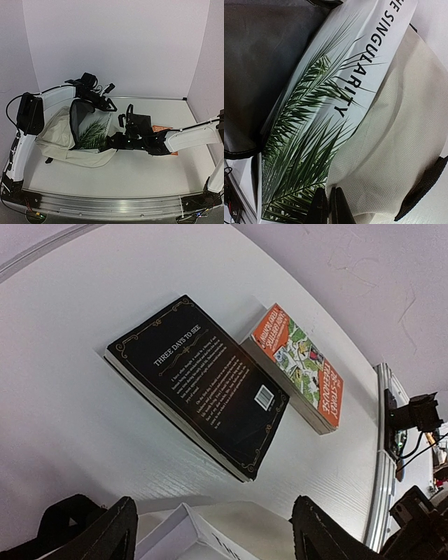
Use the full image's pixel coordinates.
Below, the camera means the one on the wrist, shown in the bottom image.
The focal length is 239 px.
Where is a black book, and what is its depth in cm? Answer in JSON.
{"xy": [200, 388], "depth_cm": 26.2}
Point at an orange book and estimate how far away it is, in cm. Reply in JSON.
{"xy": [301, 364], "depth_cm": 35.5}
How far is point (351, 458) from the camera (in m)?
0.387
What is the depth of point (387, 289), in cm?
45.0
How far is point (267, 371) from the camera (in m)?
0.331
